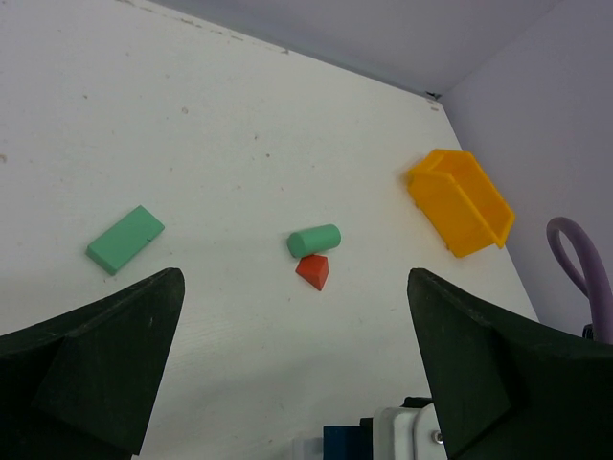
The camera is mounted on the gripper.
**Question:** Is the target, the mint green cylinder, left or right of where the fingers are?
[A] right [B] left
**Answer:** A

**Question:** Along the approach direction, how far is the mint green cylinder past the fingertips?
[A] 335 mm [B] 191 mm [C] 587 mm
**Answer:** B

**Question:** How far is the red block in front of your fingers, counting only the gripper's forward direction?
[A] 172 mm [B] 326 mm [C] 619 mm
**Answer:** A

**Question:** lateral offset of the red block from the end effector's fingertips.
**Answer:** 8 mm right.

